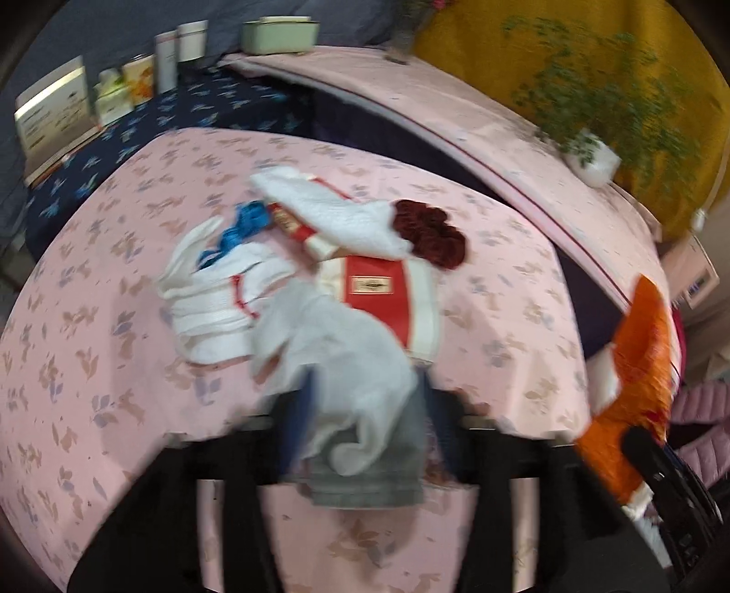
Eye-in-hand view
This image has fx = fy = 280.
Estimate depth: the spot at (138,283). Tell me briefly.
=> The spot at (138,283) sits 18.7cm from the camera.
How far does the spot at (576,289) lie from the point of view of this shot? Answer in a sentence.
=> The camera sees the spot at (576,289) at a depth of 47.0cm.
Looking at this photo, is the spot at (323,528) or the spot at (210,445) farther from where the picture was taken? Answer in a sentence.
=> Between the spot at (323,528) and the spot at (210,445), the greater distance from the camera belongs to the spot at (323,528).
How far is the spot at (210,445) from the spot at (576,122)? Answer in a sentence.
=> Measured in 3D, the distance from the spot at (210,445) to the spot at (576,122) is 84.3cm.
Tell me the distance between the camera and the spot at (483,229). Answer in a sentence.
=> In this image, the depth of the spot at (483,229) is roughly 32.7cm.
